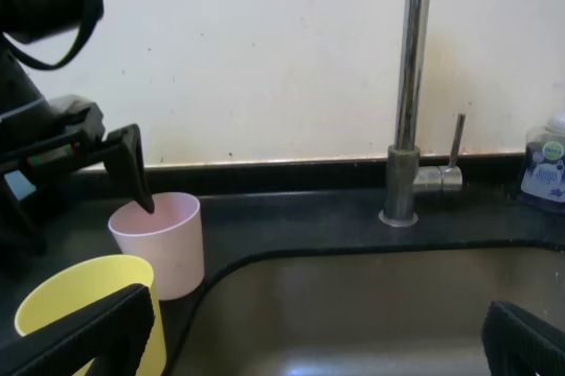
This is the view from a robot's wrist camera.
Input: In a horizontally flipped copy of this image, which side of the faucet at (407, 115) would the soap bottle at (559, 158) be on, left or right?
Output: left
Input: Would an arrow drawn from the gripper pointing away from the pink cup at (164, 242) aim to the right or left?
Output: right
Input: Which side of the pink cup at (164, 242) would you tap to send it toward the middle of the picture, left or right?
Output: left
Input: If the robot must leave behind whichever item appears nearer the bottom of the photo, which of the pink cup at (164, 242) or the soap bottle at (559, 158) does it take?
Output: the soap bottle
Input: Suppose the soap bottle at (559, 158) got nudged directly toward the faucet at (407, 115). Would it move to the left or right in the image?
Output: left
